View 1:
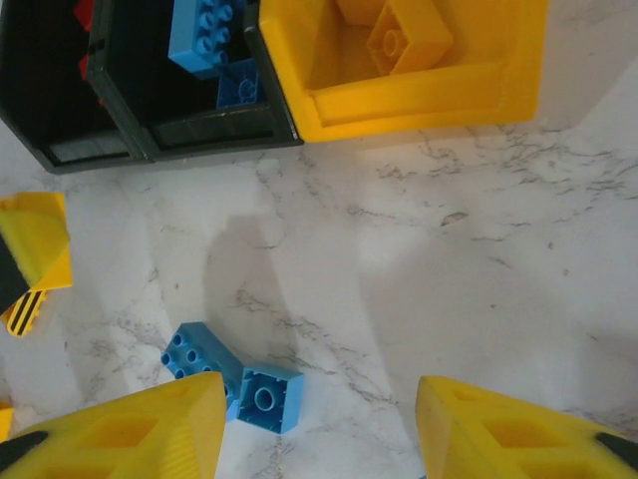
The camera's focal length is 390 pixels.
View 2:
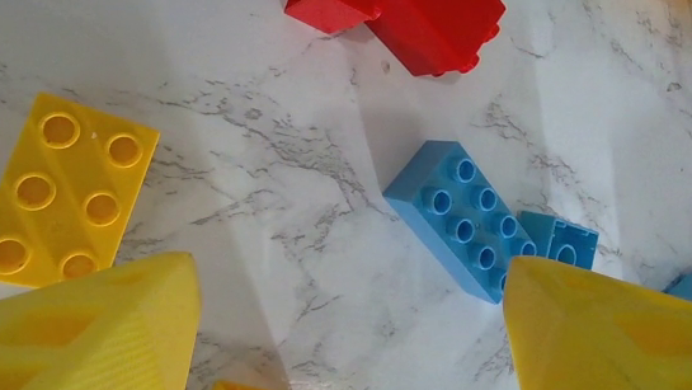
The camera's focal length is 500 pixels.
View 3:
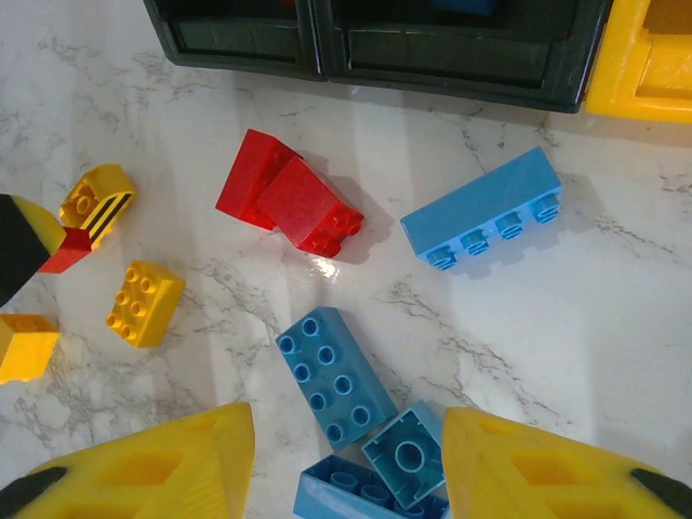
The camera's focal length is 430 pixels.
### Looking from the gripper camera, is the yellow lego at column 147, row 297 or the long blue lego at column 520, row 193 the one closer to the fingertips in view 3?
long blue lego

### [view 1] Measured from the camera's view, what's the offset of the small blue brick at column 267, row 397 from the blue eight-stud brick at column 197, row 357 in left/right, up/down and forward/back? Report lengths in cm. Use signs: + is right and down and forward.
(4.6, 1.9, -1.7)

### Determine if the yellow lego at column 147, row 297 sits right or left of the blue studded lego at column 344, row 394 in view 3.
left

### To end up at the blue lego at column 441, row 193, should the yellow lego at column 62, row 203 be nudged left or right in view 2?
right

